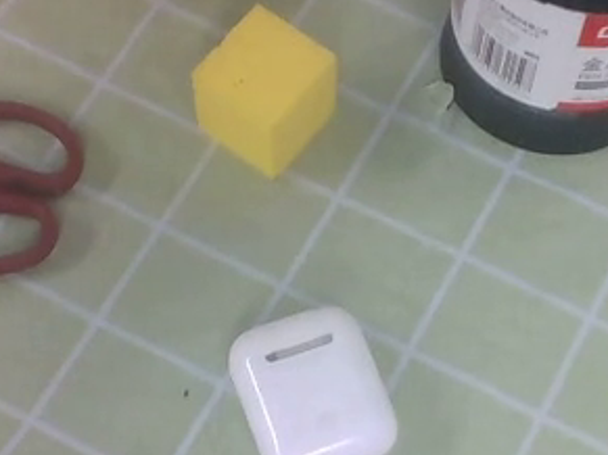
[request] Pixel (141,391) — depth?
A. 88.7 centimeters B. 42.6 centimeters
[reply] B
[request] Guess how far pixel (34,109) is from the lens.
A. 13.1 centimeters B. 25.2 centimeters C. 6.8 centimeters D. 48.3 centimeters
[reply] D
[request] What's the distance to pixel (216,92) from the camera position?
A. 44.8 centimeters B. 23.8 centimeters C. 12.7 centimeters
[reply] A
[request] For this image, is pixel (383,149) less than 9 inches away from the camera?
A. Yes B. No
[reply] B
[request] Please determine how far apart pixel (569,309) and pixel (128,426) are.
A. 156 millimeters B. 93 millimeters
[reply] A
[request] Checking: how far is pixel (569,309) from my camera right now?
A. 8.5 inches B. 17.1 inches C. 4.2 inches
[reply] B
